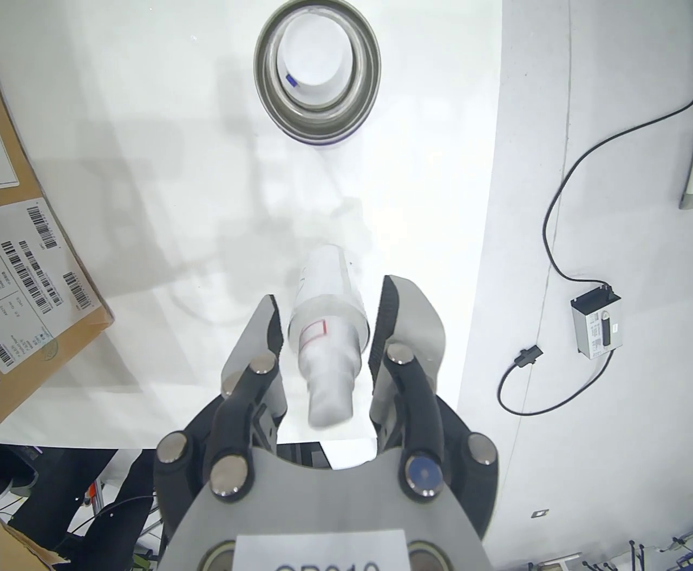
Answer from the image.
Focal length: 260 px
does the surface at (153, 169) sit closer to the lens than the white bottle at pixel (325, 336) does
=> no
Please identify which of the surface at (373, 192) and the surface at (420, 499) is nearest the camera. Tell me briefly.
=> The surface at (420, 499), by the look of it.
In this picture, how far from the camera is the surface at (67, 155)? Tell me briefly.
=> Estimated at 6.9 inches.
Which is farther out, the surface at (539, 501) or the surface at (626, 303)? Tell me briefly.
=> The surface at (539, 501), I'd say.
Estimate how far from the lens the surface at (288, 219) is. Answer in a sentence.
=> The depth is 8.1 inches.
